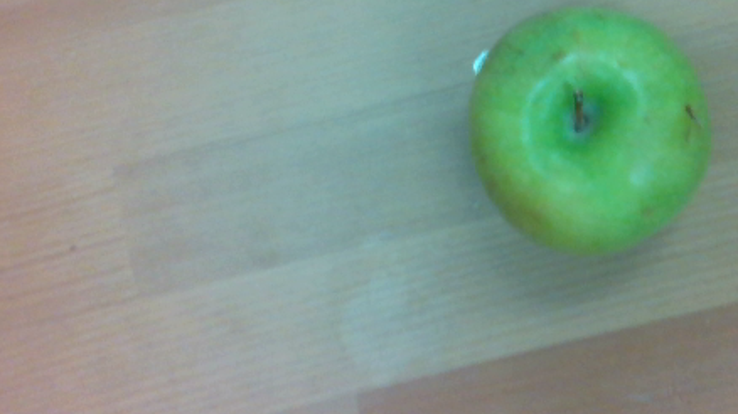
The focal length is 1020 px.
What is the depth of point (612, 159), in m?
0.266
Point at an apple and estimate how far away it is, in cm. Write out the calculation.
Position in the image: (590, 135)
Edge pixels: (560, 11), (619, 249)
Size in pixels = √((619 - 560)² + (249 - 11)²) = 245 px
Physical size ≈ 6.6 cm
Distance from the camera = focal length × physical size / size in pixels = 1020 × 6.6 / 245 = 27.5 cm
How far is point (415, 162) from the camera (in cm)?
32.2
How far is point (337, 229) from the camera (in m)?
0.320
